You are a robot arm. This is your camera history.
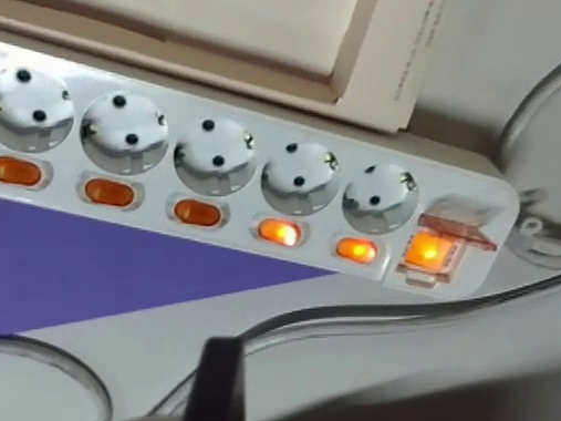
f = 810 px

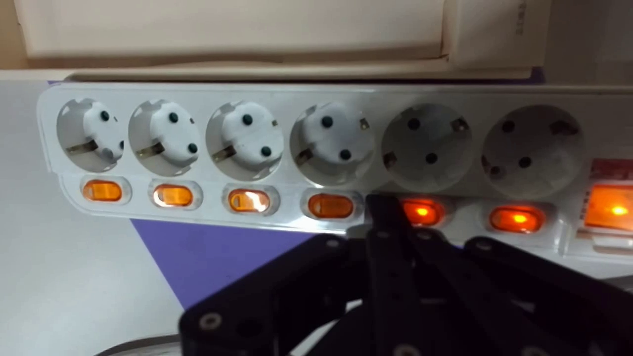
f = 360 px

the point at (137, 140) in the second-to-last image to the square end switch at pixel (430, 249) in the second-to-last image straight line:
15.9 cm
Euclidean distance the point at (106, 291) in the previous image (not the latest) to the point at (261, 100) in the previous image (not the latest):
14.5 cm
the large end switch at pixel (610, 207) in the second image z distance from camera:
15.5 cm
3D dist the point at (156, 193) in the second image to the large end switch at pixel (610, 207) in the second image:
21.4 cm
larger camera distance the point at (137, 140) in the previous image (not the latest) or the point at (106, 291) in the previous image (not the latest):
the point at (106, 291) in the previous image (not the latest)
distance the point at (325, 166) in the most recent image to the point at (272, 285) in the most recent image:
9.4 cm
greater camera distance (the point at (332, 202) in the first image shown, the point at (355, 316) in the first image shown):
the point at (355, 316) in the first image shown
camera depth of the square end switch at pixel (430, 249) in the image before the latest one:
42.3 cm
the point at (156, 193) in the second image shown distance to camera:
19.2 cm
